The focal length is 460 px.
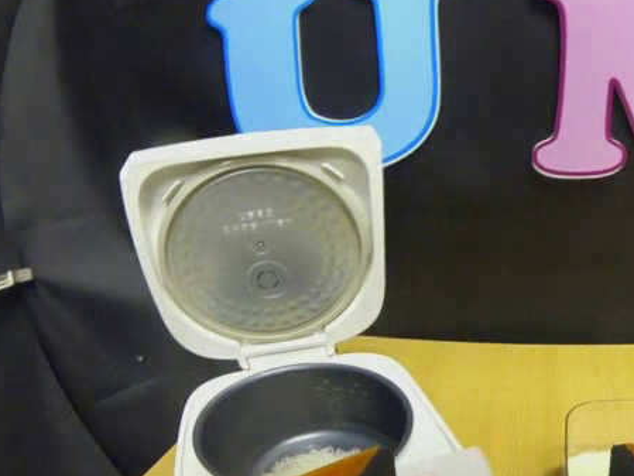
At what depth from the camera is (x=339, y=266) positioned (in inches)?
18.03

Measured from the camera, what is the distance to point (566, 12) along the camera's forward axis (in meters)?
0.384

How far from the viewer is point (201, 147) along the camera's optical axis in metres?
0.381

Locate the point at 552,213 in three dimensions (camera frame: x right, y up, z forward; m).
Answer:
(0.294, 0.037, 0.514)

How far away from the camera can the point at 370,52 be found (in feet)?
1.645

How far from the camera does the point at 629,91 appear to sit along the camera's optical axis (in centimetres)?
39.5

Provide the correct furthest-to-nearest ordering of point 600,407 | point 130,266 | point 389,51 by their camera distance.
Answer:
point 130,266
point 389,51
point 600,407

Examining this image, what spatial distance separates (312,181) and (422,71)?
21.2 cm

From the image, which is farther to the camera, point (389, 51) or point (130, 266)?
point (130, 266)

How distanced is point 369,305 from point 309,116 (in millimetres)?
280

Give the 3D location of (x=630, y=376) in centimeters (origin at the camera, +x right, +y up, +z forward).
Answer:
(43.9, -23.7, 51.2)

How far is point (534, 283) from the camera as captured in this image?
57.7 centimetres

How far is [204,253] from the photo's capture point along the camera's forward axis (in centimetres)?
43.0

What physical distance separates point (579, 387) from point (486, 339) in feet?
0.585

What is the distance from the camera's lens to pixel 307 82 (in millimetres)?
549

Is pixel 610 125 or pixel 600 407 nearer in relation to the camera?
pixel 600 407

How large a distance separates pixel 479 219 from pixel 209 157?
14.00 inches

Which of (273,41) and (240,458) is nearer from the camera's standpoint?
(240,458)

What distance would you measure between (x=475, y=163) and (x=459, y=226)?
10.3 cm

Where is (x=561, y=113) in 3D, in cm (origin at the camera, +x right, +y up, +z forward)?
(26.7, 16.8, 44.4)

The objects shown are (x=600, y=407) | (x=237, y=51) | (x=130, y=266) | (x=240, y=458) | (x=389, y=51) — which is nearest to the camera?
(x=600, y=407)

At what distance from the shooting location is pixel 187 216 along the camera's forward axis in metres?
0.409

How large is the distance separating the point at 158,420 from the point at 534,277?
0.786m
